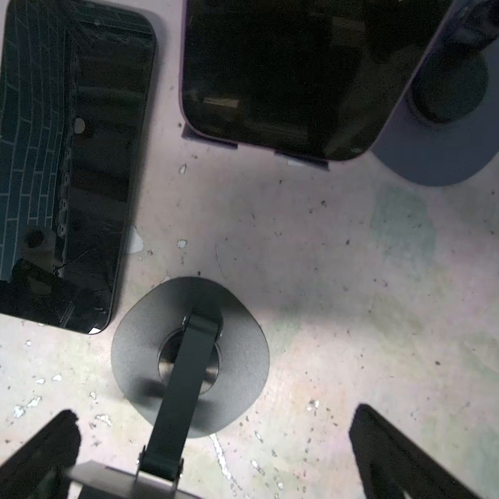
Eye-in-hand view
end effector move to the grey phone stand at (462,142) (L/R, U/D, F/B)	right 12.8 cm, up 7.4 cm, forward 8.8 cm
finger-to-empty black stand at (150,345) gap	7.0 cm
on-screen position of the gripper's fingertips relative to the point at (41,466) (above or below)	above
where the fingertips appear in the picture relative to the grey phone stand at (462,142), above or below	below
